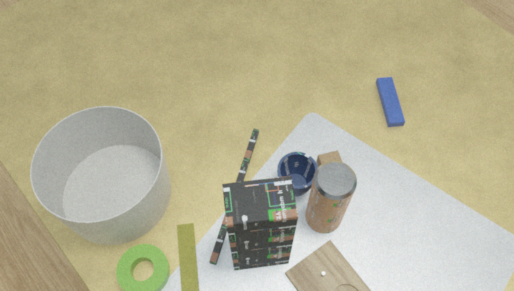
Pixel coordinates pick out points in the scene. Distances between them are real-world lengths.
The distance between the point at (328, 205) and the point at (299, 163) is 130 millimetres.
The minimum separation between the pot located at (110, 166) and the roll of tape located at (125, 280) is 14 millimetres.
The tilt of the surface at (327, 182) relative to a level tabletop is 0°.
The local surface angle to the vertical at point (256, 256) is 0°.
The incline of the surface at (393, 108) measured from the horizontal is 0°.
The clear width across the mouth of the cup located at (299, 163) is 50 millimetres.
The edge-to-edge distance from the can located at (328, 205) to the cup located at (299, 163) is 8 millimetres.
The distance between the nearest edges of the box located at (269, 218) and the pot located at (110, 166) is 100 millimetres.
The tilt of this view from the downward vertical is 29°.
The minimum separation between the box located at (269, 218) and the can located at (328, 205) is 36 millimetres.
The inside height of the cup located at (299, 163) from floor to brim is 48 millimetres.
